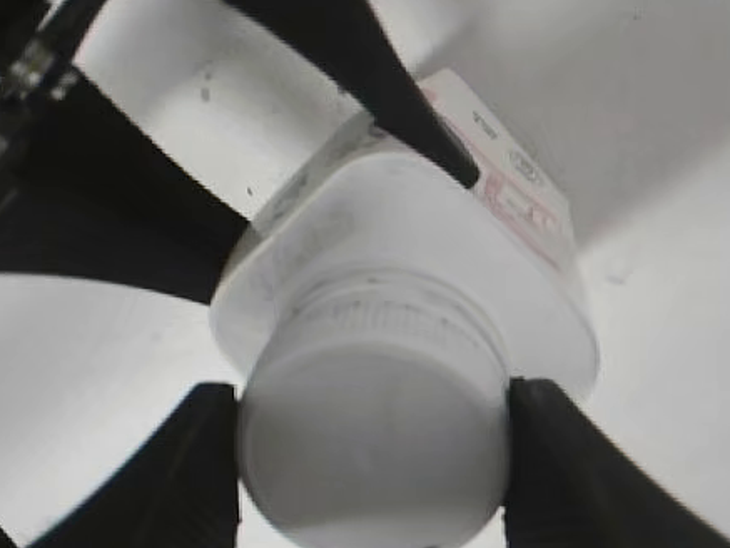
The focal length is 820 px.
(1) What's the z-distance of the white ribbed cap at (371,460) from the camera? In millimetres, please. Return JSON.
Solution: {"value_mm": 115}
(2) What's the z-distance of pixel (189,538) from the camera? In millimetres, please. Return JSON.
Solution: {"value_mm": 91}
(3) What's the z-distance of pixel (398,119) from the camera? In millimetres, please. Return JSON.
Solution: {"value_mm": 146}
